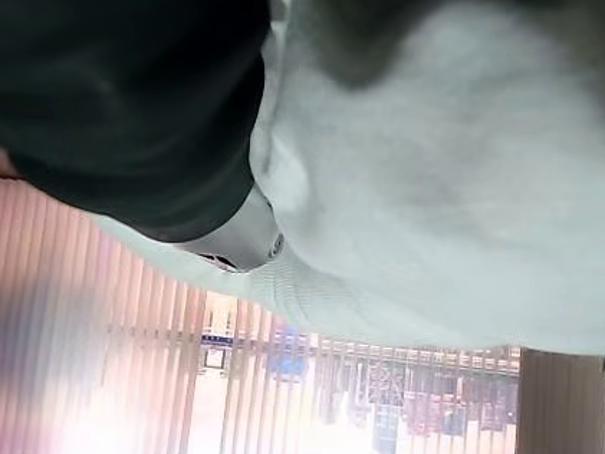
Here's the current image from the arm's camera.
Work out how far the surface at <148, 444> is from the camera's viewpoint.
Answer:
1.79 meters
For this image, determine the depth of the surface at <157, 375>.
Answer:
1.83 meters
How far would I have to move to get from the surface at <157, 375> to the surface at <196, 367> in a straight line?
Answer:
0.16 meters
Camera-to-surface at <196, 367> range?
Answer:
1.84 meters
What's the range from the camera to the surface at <268, 392>?
Answer:
1.81 meters
How far from the surface at <207, 392> is the surface at <473, 394>?
Answer:
1.08 meters
